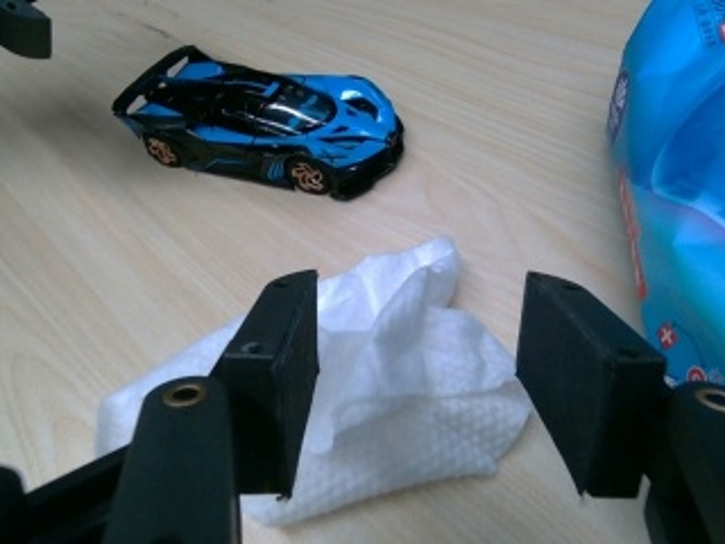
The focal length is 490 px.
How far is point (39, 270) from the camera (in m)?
0.23
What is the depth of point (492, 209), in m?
0.22
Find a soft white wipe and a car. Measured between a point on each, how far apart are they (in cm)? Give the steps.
Soft white wipe: at (420, 404), depth: about 15.4 cm
Car: at (293, 130), depth: about 23.9 cm
Gap in the image plane: about 12.2 cm
Depth gap = 23.9 - 15.4 = 8.5 cm
Total distance = sqrt(gap in the image plane^2 + depth gap^2) = sqrt(12.2^2 + 8.5^2) = 14.9 cm
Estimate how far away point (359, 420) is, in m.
0.14
